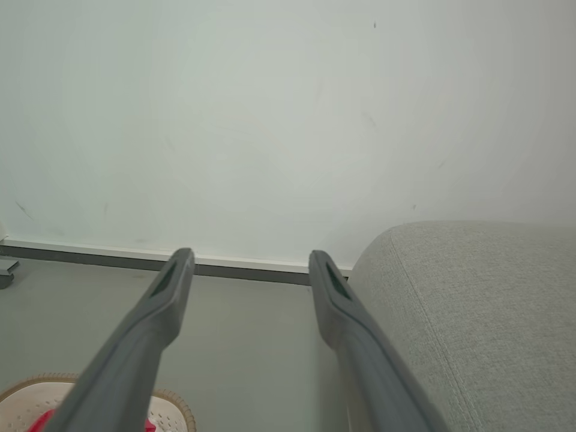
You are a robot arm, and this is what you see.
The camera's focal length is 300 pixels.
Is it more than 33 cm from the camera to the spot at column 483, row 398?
no
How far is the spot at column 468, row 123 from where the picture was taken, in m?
Maybe 0.604 m.
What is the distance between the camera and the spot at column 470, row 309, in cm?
The spot at column 470, row 309 sits about 29.0 cm away.
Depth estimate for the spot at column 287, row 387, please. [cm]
Roughly 54.4 cm.
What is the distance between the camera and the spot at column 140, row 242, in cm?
I'd say 77.2 cm.
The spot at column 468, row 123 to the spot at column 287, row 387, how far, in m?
~0.613 m
